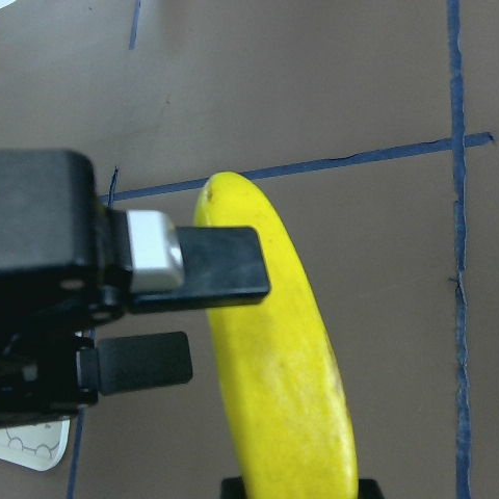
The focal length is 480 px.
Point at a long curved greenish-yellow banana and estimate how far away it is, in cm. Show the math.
Location: (281, 384)
Opposite edges: (215, 352), (325, 327)
Size in the image = √((325 − 215)² + (352 − 327)²) = 113 px
Physical size ≈ 3.3 cm
Depth = focal length × physical size / size in the image = 480 × 3.3 / 113 = 14.0 cm
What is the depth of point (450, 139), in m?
0.386
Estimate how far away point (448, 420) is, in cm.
34.3
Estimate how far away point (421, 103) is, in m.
0.405
